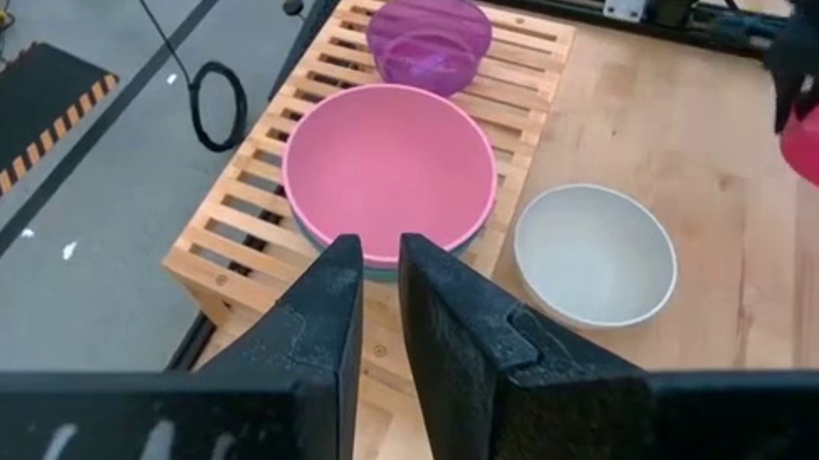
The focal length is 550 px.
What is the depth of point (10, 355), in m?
1.50
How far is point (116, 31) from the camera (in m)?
2.23
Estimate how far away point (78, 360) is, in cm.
147.3
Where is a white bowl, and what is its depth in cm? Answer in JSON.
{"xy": [593, 247], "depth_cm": 57.9}
